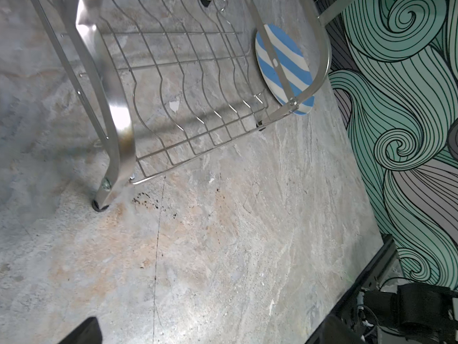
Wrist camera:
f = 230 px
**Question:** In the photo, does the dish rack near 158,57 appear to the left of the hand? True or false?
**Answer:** True.

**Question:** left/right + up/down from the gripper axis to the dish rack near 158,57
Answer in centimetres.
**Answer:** Move 7.1 cm left and 10.4 cm up.

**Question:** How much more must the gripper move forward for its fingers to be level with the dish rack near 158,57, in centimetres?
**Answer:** Roughly 31.2 cm ahead of the tips.

